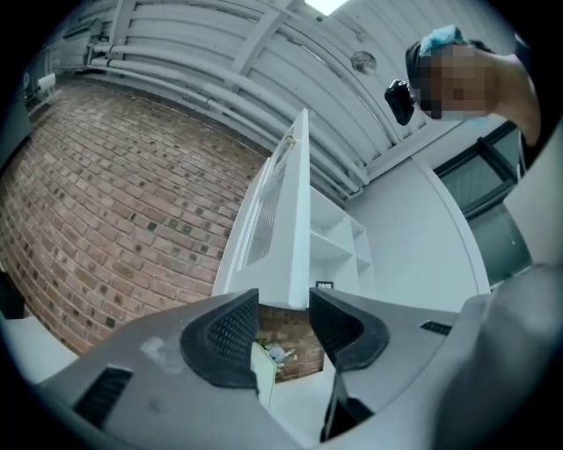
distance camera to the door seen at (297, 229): 5.2 inches
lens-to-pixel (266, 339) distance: 21.3 inches
